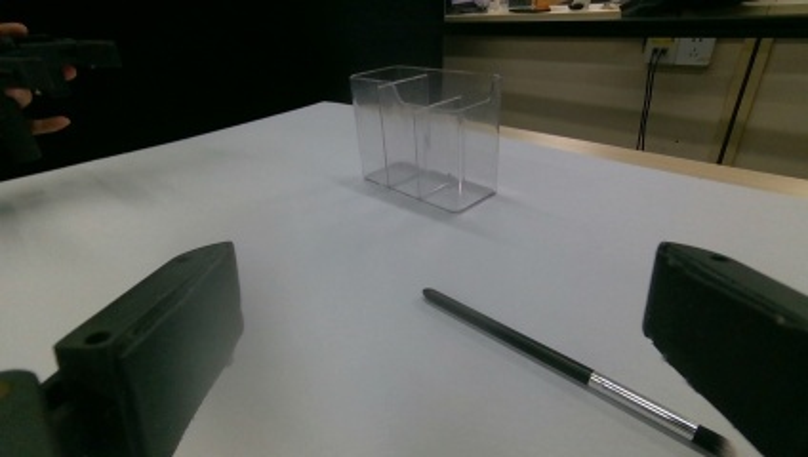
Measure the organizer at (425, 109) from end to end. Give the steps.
Real size ≈ 12.4 cm
Opposite edges: (421, 201), (426, 68)
Size in pixels = √((426 − 421)² + (201 − 68)²) = 133 px
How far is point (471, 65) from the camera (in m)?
1.71
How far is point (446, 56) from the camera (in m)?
1.76
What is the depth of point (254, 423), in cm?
18.4
